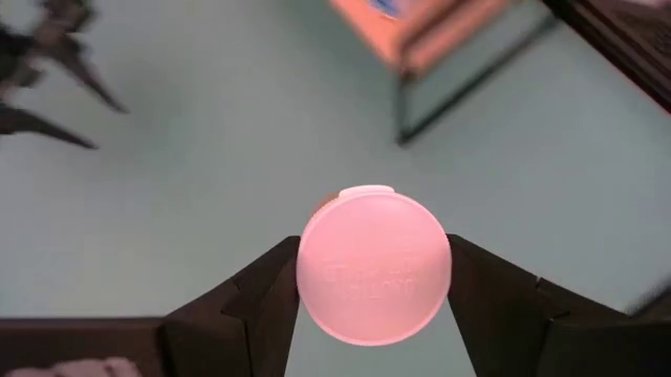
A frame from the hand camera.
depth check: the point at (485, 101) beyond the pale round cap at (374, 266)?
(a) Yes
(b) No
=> (a) Yes
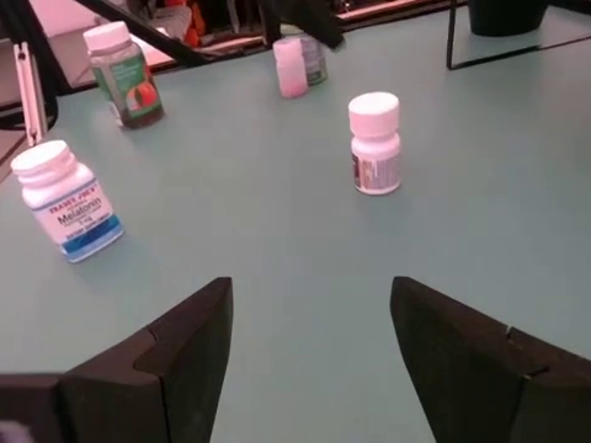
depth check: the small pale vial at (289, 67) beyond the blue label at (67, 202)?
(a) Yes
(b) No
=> (a) Yes
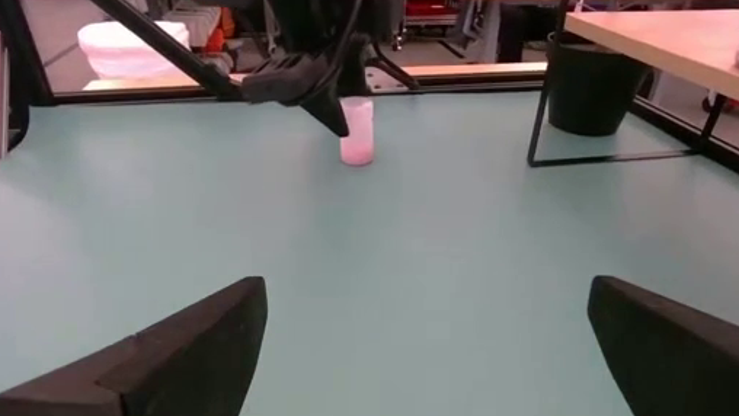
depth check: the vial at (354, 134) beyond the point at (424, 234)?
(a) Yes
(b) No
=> (a) Yes
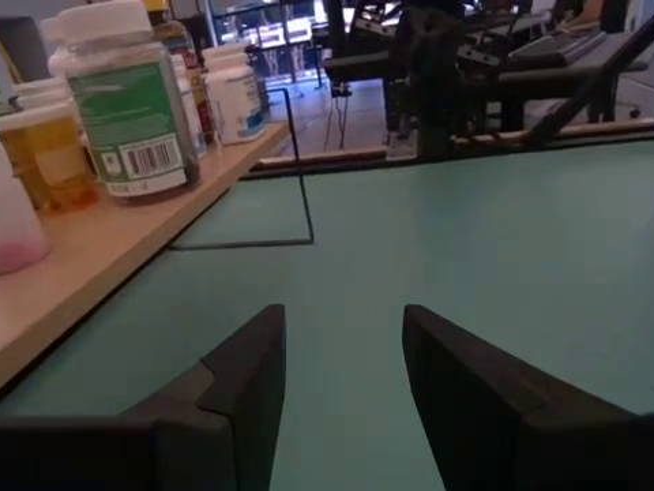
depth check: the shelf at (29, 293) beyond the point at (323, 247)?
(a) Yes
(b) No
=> (b) No
